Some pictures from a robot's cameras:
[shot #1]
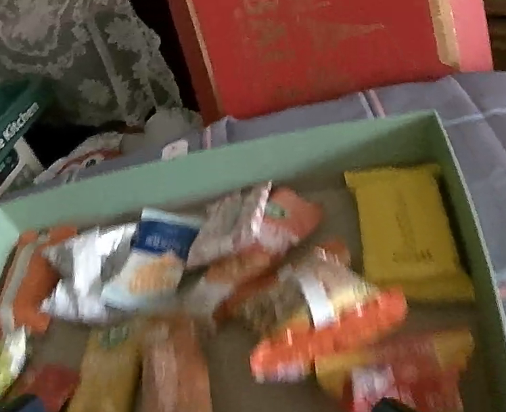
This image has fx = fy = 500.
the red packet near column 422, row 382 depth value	224mm
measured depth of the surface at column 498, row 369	216mm
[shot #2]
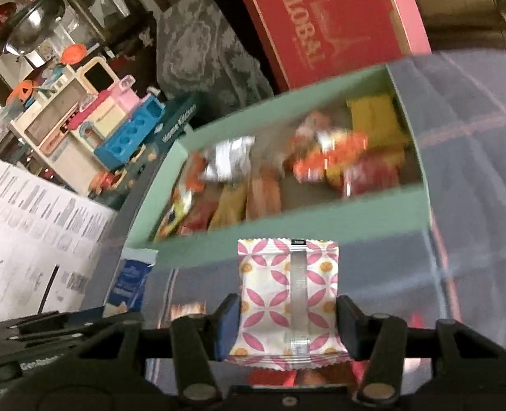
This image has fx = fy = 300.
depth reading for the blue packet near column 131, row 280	240mm
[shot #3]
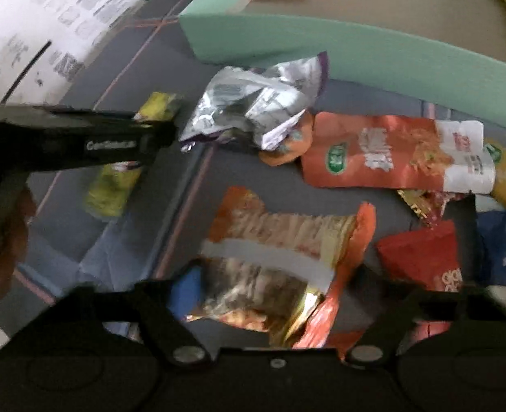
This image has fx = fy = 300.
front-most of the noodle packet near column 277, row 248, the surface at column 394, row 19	the noodle packet near column 277, row 248
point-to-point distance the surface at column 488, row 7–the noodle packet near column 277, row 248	374mm
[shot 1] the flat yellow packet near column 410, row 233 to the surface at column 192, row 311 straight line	144mm
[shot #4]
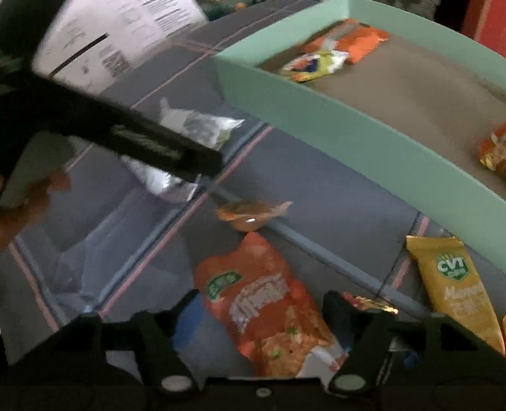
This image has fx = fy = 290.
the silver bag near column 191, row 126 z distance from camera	225mm
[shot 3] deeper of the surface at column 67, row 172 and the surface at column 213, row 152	the surface at column 67, row 172
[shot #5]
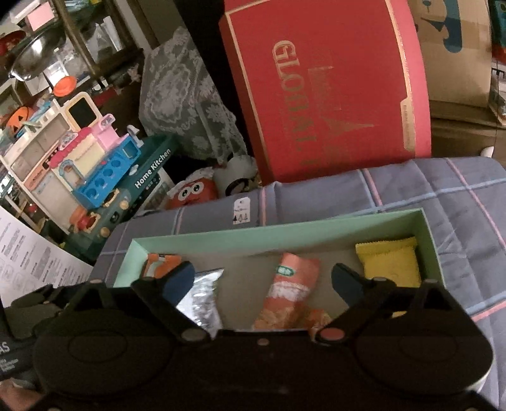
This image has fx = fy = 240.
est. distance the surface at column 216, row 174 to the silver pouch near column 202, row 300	557mm
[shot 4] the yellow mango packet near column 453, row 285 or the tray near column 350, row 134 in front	the yellow mango packet
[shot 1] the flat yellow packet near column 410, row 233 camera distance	305mm
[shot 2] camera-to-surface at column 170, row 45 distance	1112mm
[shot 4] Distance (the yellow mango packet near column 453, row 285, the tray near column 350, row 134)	128mm
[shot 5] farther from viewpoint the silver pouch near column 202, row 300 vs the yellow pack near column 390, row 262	the silver pouch
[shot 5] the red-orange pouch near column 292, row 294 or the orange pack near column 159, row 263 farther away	the orange pack
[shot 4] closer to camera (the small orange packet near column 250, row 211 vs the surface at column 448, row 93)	the small orange packet near column 250, row 211
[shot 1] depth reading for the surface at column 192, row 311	301mm
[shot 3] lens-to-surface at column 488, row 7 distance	215mm
